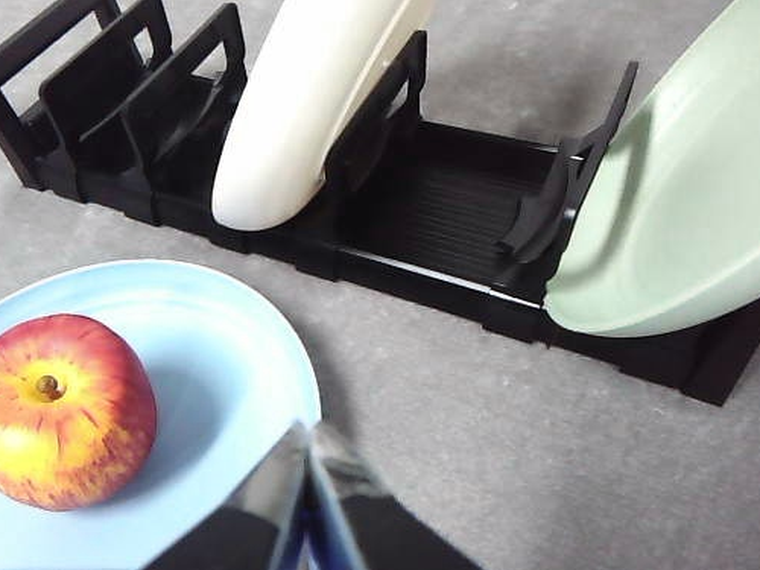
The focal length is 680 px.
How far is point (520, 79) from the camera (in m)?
0.42
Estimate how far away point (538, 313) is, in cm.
29.3
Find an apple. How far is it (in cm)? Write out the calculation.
Pixel: (58, 397)
Edge pixels: (7, 330), (112, 494)
Apparent size = sqrt((112 - 7)^2 + (494 - 330)^2) = 195 px
Physical size: about 7.4 cm
Depth = focal length * physical size / apparent size = 680 * 7.4 / 195 = 25.8 cm
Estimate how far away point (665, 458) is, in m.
0.27
